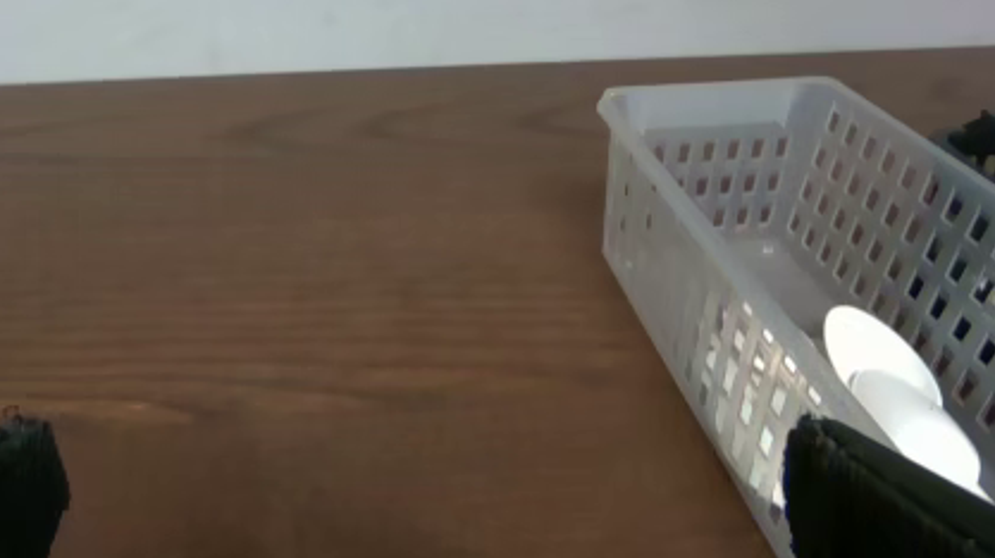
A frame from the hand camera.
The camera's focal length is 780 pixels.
How much further along its pointing direction must the tool tip go to reach the level of the white basket near (793,211)?
A: 131.9 cm
B: 62.7 cm
C: 14.1 cm
D: 29.8 cm
D
Does the white basket near (793,211) lie on the left-hand or right-hand side of the gripper?
A: left
B: right
B
